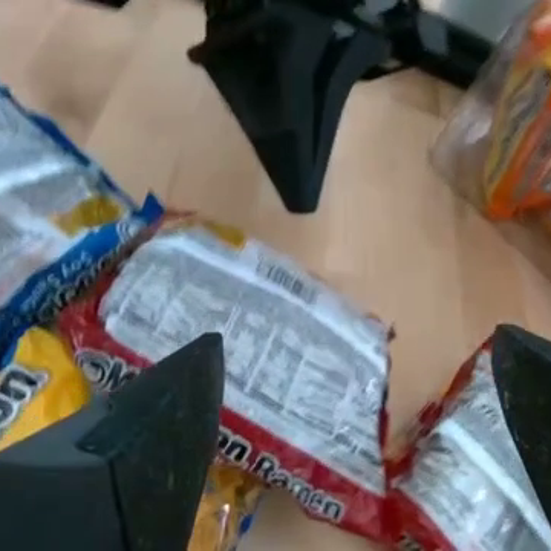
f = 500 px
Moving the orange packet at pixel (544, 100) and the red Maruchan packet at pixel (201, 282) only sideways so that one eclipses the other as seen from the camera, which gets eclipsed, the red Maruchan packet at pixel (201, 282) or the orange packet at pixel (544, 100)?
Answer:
The orange packet
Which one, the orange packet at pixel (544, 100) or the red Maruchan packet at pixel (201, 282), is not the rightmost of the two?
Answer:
The red Maruchan packet
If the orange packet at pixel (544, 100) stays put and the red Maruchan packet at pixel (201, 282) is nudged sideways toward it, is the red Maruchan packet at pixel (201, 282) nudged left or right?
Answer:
Right
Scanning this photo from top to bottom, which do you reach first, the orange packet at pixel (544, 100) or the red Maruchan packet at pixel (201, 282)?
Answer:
The orange packet
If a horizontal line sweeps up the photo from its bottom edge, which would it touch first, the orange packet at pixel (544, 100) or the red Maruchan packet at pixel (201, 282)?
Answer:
The red Maruchan packet
